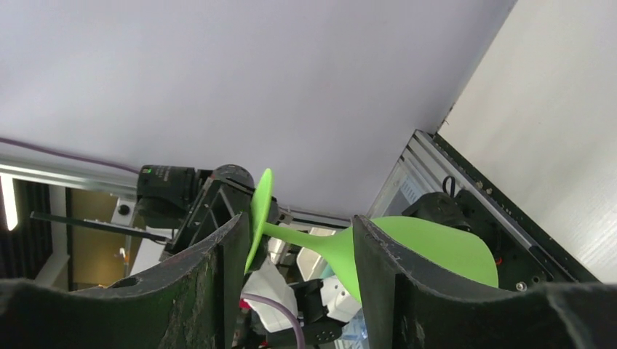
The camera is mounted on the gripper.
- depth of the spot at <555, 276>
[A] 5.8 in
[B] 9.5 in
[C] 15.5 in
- C
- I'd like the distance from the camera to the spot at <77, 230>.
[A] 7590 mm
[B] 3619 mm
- B
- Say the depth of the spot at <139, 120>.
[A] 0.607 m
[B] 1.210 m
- A
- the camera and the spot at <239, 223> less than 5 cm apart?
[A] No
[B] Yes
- A
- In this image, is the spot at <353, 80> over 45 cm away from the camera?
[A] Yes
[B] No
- A
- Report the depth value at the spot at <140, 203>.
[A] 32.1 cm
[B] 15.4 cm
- A
